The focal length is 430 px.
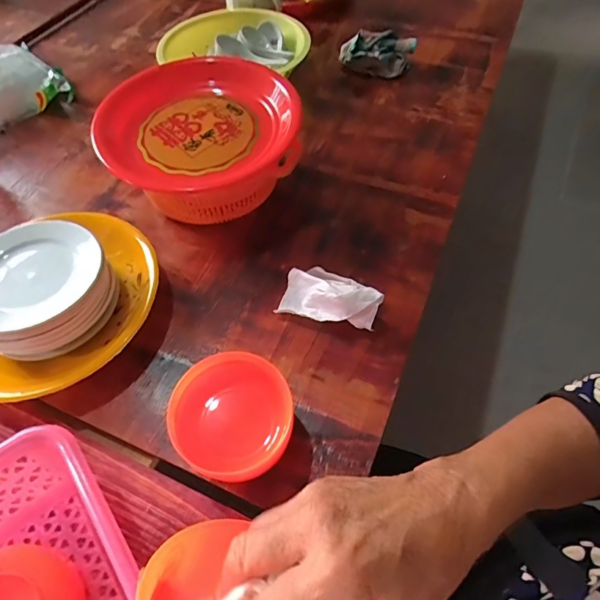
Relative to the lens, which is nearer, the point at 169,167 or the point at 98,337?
the point at 98,337

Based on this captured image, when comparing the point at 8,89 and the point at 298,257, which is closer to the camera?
the point at 298,257

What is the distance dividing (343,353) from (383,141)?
1.176 ft

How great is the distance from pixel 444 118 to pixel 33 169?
64.6cm

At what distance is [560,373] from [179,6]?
1.452m

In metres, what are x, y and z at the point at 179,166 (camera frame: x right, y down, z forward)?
(-0.149, -0.164, 0.534)

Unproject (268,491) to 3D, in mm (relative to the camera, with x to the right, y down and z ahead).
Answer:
(-28, 173, 390)

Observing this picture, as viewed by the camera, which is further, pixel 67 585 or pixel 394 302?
pixel 394 302

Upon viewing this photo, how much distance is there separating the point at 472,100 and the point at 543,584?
67.7cm

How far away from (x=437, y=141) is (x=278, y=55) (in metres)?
0.302

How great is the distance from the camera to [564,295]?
137.9cm

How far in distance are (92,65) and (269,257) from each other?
589 mm

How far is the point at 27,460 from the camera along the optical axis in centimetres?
36.0

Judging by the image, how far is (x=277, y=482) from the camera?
15.41 inches

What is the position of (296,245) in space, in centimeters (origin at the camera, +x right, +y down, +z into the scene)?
(-0.4, -6.8, 53.9)

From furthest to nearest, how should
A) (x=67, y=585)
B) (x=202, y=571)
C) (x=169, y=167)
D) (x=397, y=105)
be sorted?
(x=397, y=105), (x=169, y=167), (x=67, y=585), (x=202, y=571)

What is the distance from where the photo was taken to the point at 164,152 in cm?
54.5

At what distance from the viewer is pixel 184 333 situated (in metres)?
0.482

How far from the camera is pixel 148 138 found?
0.561 metres

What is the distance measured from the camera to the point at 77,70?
0.809 m

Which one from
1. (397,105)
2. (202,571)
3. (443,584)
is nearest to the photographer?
(443,584)

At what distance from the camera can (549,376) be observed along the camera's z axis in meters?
1.346

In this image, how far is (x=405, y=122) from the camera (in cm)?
67.3
